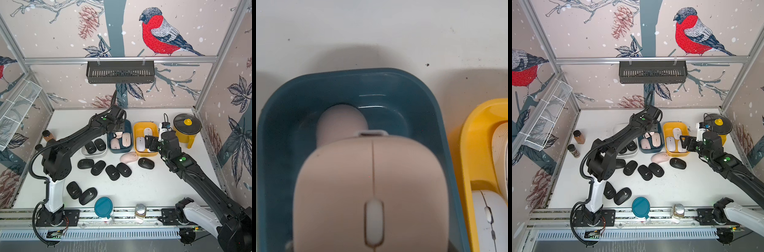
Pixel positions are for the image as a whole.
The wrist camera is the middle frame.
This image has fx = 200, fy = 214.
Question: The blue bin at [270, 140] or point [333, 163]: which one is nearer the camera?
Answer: Point [333, 163]

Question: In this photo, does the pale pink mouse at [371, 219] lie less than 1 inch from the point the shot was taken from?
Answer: No

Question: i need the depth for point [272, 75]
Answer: Approx. 9.6 inches

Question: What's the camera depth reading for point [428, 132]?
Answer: Approx. 8.1 inches

